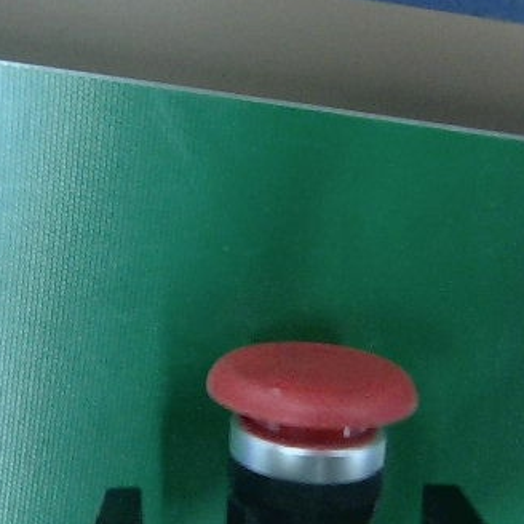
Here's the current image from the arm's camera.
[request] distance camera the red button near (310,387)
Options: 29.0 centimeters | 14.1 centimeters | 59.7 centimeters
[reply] 14.1 centimeters
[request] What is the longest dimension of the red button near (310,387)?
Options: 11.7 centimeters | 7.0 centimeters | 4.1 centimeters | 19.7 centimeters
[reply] 4.1 centimeters
